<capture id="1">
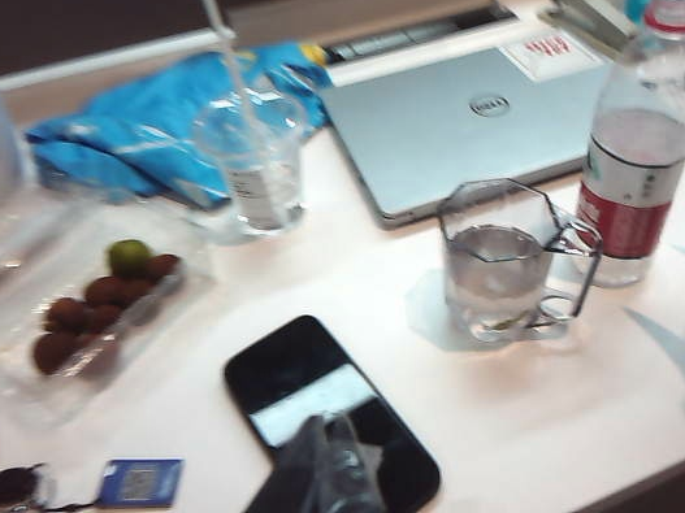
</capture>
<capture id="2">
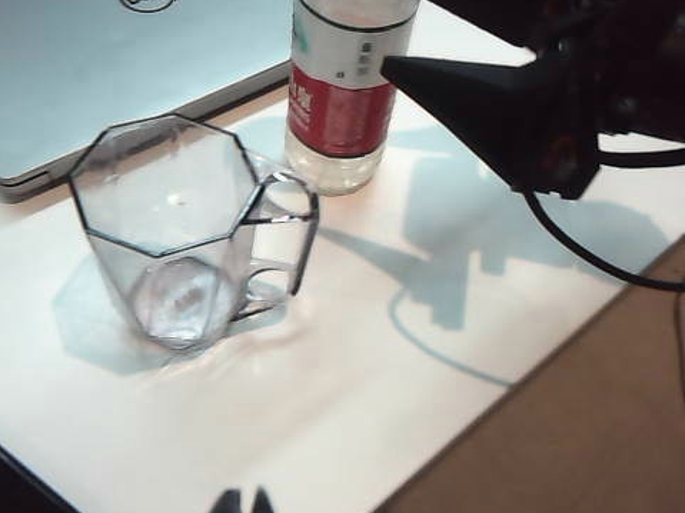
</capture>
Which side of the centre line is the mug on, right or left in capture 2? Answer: left
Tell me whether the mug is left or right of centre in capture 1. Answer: right
